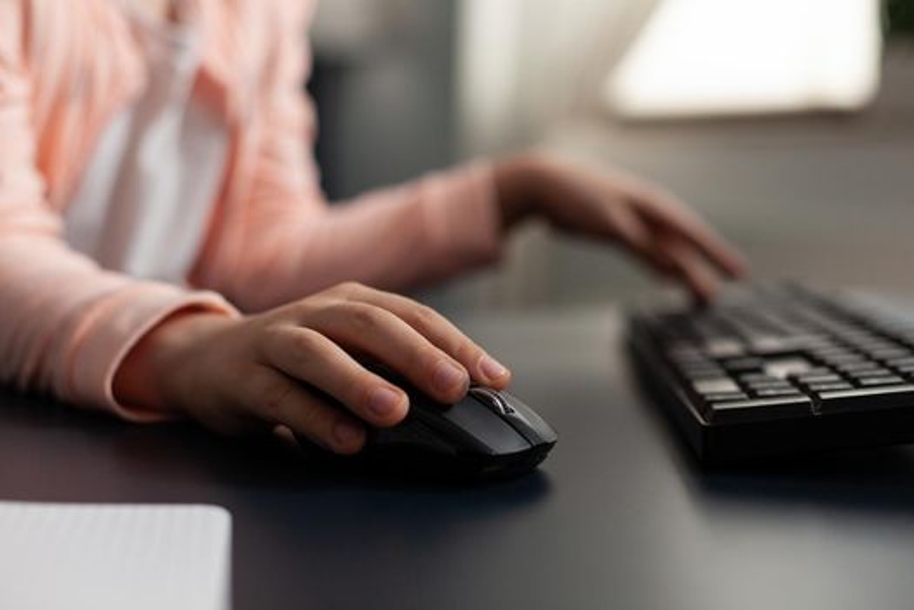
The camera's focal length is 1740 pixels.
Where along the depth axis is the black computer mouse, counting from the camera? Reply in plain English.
Judging by eye, the black computer mouse is 55.5 cm from the camera.
